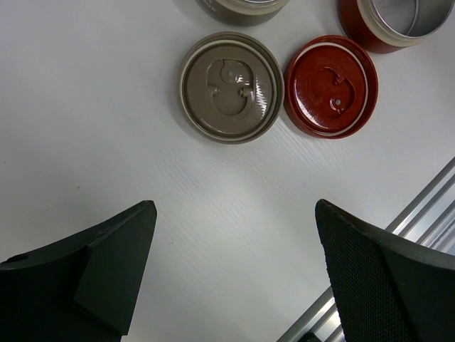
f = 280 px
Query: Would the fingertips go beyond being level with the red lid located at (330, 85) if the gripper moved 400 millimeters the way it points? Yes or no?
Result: yes
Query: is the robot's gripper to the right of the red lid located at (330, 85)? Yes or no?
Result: no
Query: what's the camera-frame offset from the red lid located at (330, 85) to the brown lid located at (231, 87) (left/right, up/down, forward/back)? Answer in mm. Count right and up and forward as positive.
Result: -118, -10, -25
